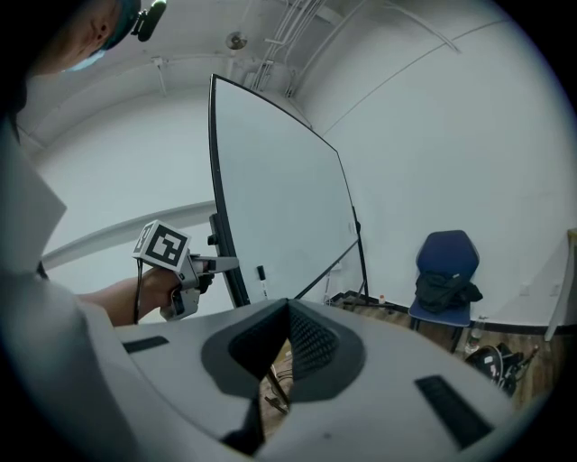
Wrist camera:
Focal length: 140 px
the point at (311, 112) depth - 152.6cm.
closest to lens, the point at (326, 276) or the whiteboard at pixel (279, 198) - The whiteboard at pixel (279, 198).
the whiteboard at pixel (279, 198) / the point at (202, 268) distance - 32.9cm.
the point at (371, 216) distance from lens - 125.5cm.
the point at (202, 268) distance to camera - 23.2cm.
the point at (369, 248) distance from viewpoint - 135.0cm.
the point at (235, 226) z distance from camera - 32.7cm.
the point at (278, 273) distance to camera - 40.9cm.
